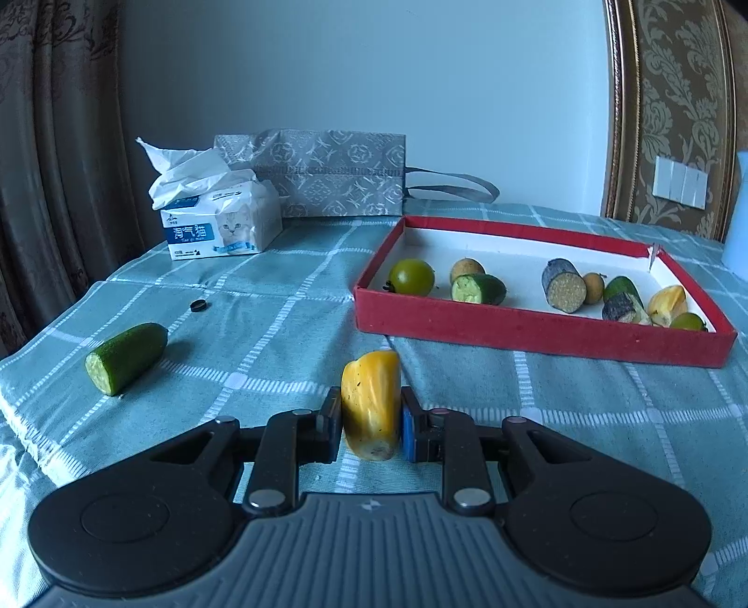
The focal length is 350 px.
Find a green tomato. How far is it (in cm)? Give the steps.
Location: (411, 277)
Edges: (389, 274), (434, 279)
Span in pixels = √((434 − 389)² + (279 − 274)²) = 45 px
Real span ≈ 3.5 cm
Distance = focal length × real span ÷ span in pixels = 350 × 3.5 ÷ 45 = 27.2 cm
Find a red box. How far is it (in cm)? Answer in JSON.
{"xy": [515, 248], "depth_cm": 36.2}
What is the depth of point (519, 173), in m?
0.676
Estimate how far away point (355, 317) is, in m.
0.261
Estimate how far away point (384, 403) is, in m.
0.125
